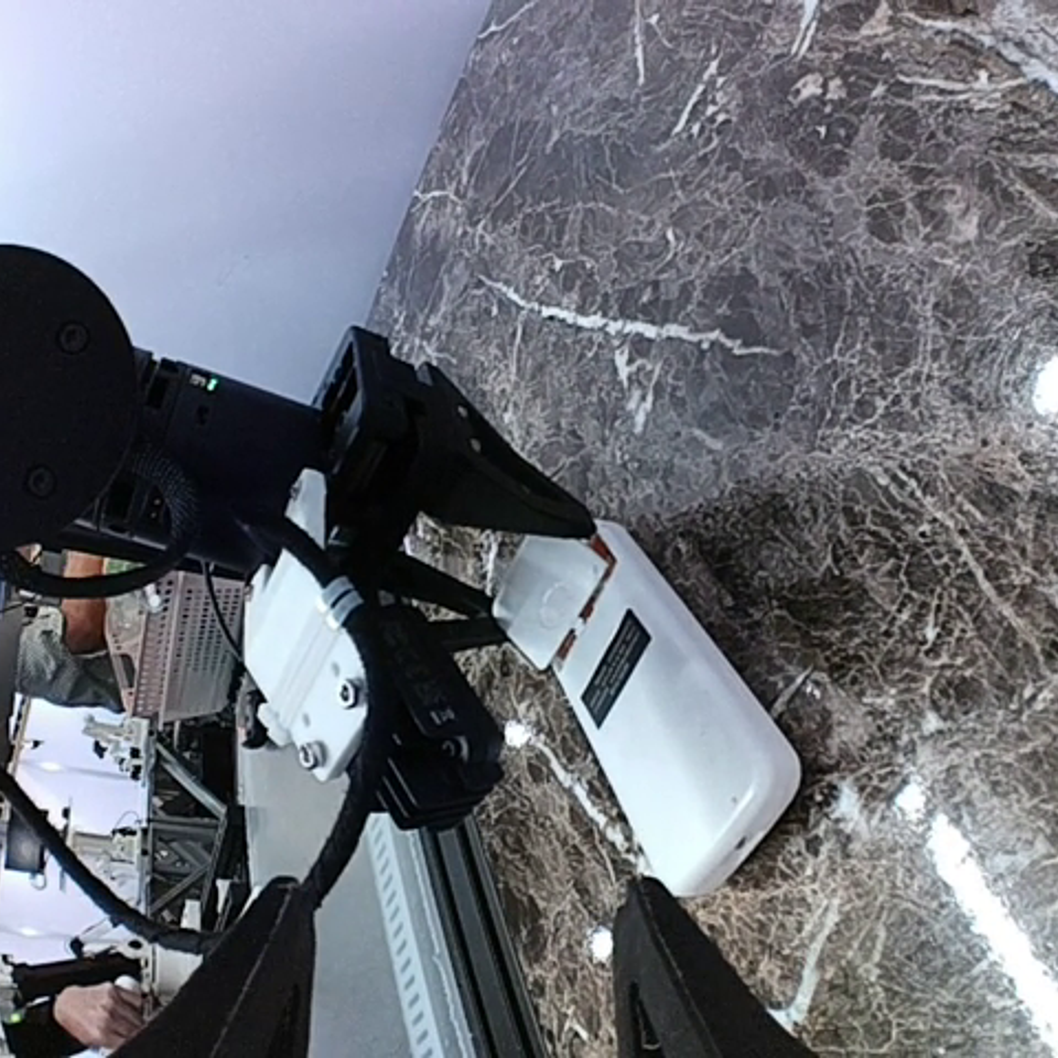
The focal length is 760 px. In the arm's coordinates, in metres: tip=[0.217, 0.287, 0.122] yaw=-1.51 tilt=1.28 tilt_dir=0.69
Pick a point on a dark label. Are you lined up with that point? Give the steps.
Dark label: pixel (629, 644)
Where the gripper would land if lowered vertically: (919, 854)
Offset right in the image ≈ -0.081 m
Offset up in the image ≈ 0.073 m
Image right, in the arm's axes = (cos(yaw), sin(yaw)) = (cos(-1.51), sin(-1.51)) = (0.061, -0.998)
Image up, in the arm's axes = (-sin(yaw), cos(yaw)) = (0.998, 0.061)
Move = offset right * image right + offset up * image up = -0.081 * (0.061, -0.998) + 0.073 * (0.998, 0.061) = (0.068, 0.085) m
New position = tip + move = (0.217, 0.287) + (0.068, 0.085) = (0.285, 0.372) m
Distance to move = sqrt(0.068^2 + 0.085^2) = 0.109 m
Lined up (within 0.02 m)? 0.109 >= 0.02, so no
